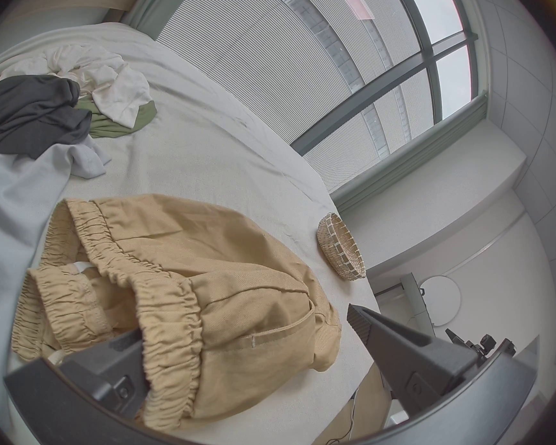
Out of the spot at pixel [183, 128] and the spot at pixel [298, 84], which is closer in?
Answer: Of the spot at pixel [183, 128] and the spot at pixel [298, 84], the shallower in depth is the spot at pixel [183, 128].
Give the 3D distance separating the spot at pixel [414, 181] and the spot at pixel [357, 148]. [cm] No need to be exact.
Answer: Measured in 3D, the distance from the spot at pixel [414, 181] to the spot at pixel [357, 148] is 87 cm.
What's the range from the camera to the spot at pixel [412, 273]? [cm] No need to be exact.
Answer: In this image, the depth of the spot at pixel [412, 273] is roughly 183 cm.
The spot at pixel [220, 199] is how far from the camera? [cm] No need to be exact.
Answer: Along the camera's viewing axis, the spot at pixel [220, 199] is 30 cm out.
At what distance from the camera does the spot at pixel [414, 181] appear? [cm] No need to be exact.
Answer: The distance from the camera to the spot at pixel [414, 181] is 161 cm.
